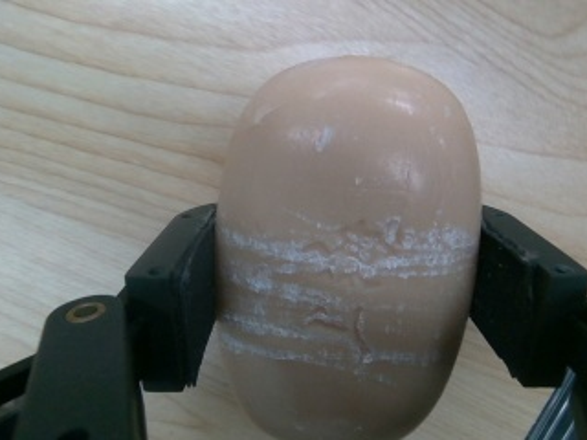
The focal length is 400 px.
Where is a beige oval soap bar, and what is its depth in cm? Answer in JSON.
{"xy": [347, 206], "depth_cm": 7.6}
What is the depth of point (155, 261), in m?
0.073
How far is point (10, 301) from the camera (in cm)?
11.9
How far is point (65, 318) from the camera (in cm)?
6.6
